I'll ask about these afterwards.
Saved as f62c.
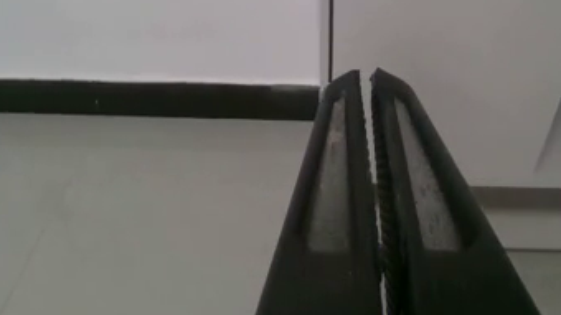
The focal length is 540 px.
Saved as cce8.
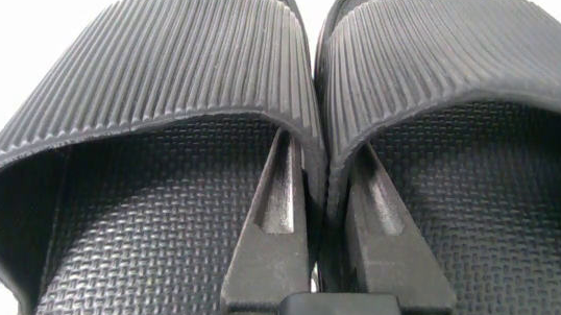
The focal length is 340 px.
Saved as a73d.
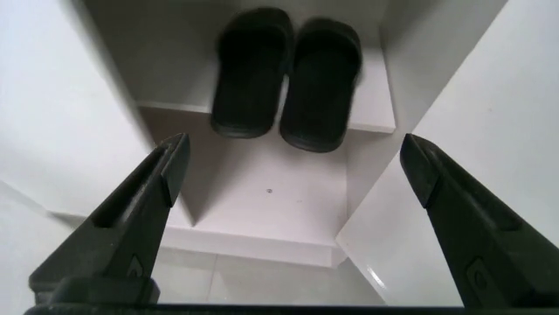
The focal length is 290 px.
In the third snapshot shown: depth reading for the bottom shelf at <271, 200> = 0.464 m
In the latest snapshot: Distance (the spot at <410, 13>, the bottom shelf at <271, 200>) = 0.314 m
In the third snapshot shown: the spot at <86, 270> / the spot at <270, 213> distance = 0.398 m
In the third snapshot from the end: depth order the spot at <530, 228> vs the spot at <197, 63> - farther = the spot at <197, 63>
